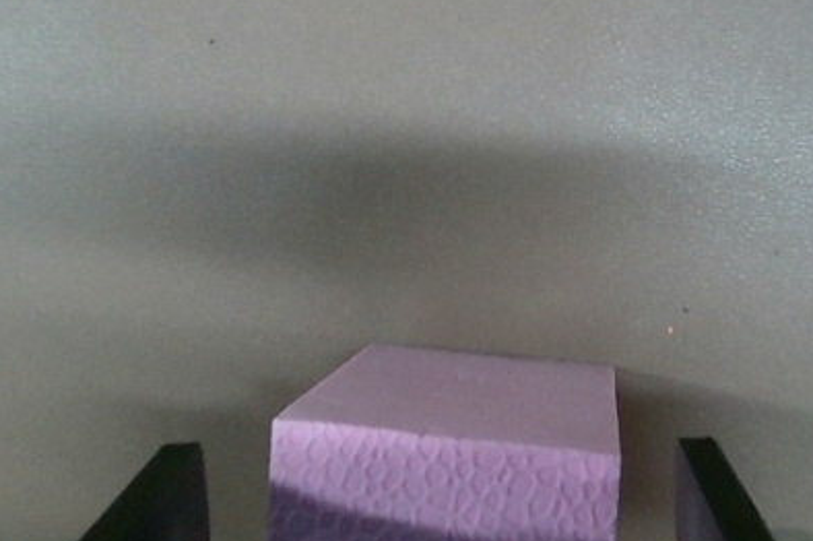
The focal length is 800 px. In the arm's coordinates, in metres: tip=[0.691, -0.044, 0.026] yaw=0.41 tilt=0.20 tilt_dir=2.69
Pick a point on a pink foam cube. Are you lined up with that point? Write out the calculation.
Pink foam cube: at (446, 498)
Spot straight below the gripper: (442, 451)
Error right in the picture ≈ 0.006 m
Error up in the picture ≈ 0.001 m
Picture right, in the arm's axes = (cos(yaw), sin(yaw)) = (cos(0.41), sin(0.41)) = (0.917, 0.399)
Picture up, in the arm's axes = (-sin(yaw), cos(yaw)) = (-0.399, 0.917)
Move = error right * picture right + error up * picture up = 0.006 * (0.917, 0.399) + 0.001 * (-0.399, 0.917) = (0.005, 0.003) m
Target = tip + move = (0.691, -0.044) + (0.005, 0.003) = (0.696, -0.041) m
Distance to move = sqrt(0.005^2 + 0.003^2) = 0.006 m
Lined up (within 0.02 m)? 0.006 < 0.02, so yes
